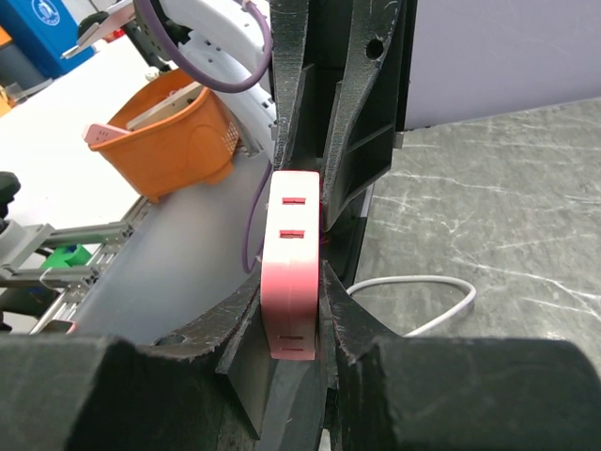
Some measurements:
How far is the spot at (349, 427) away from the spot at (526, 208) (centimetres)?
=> approximately 50.8 cm
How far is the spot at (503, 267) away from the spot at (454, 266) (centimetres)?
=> approximately 5.3 cm
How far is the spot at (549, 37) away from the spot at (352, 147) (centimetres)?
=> approximately 59.1 cm
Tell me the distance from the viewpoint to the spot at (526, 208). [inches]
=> approximately 18.0 in
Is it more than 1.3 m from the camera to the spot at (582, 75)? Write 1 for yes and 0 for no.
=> 0
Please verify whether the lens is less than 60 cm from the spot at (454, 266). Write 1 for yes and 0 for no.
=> 1
